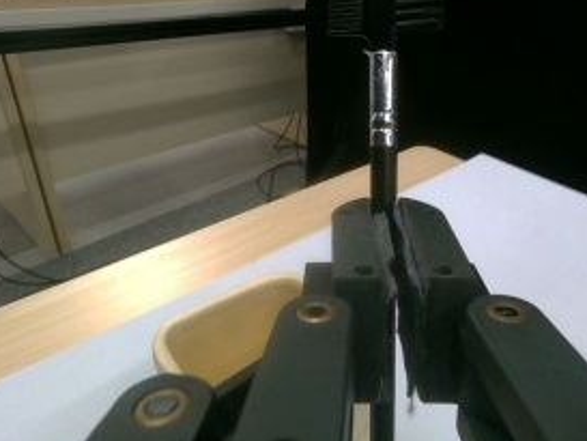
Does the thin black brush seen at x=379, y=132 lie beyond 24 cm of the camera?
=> nope
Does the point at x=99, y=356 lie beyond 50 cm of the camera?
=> nope
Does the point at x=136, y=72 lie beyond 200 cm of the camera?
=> nope
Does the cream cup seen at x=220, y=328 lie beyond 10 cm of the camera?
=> yep
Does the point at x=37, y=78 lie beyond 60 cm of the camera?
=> yep
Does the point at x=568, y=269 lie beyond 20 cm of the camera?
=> yep
